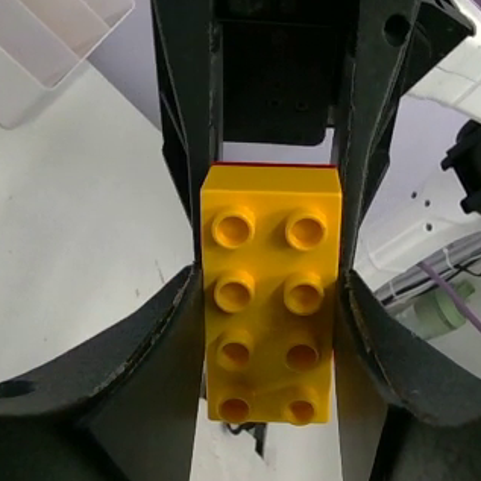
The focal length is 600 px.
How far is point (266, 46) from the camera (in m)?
0.194
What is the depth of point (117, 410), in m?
0.073
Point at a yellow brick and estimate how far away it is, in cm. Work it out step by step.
Location: (269, 296)
Opposite edges: (270, 164), (270, 422)
Apparent size = 422 - 164 = 258 px
Real size ≈ 6.5 cm
Depth = focal length × real size / apparent size = 600 × 6.5 / 258 = 15.1 cm
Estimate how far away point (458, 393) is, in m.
0.073
